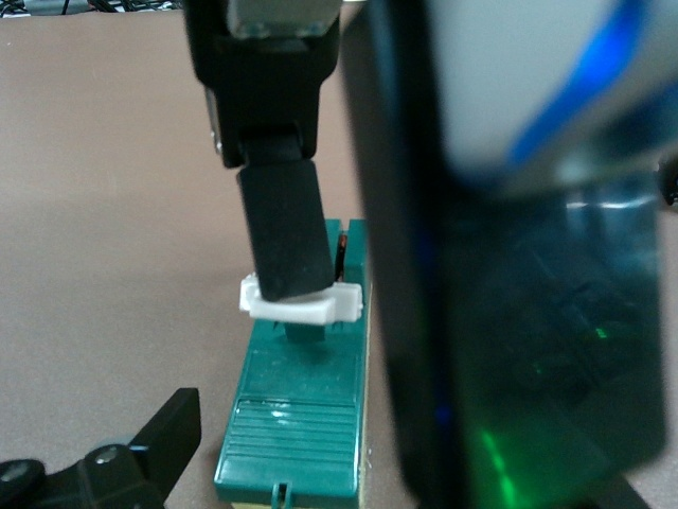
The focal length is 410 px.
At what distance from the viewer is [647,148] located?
8.9cm

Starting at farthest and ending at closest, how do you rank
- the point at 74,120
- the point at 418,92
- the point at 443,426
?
the point at 74,120
the point at 443,426
the point at 418,92

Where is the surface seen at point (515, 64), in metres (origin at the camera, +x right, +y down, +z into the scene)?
(0.033, -0.037, 0.077)

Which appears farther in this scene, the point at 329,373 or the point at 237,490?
the point at 329,373

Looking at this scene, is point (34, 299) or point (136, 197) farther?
point (136, 197)

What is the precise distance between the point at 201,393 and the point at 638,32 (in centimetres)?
17.7

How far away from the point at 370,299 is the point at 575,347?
0.286 ft

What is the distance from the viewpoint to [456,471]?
9.9 centimetres

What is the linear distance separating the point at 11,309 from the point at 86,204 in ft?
0.28

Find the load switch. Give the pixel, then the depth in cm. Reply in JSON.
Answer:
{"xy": [298, 414], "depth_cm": 12.8}

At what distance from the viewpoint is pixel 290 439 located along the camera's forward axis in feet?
0.40

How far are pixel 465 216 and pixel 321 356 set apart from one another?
0.08 meters

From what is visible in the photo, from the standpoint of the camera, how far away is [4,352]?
18.8 cm

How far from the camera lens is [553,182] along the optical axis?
0.285 feet

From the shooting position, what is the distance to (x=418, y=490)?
0.458ft

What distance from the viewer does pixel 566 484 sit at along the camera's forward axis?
96 mm

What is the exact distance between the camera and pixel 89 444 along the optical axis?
156 mm

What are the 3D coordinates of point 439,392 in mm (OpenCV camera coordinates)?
(24, 33, 102)
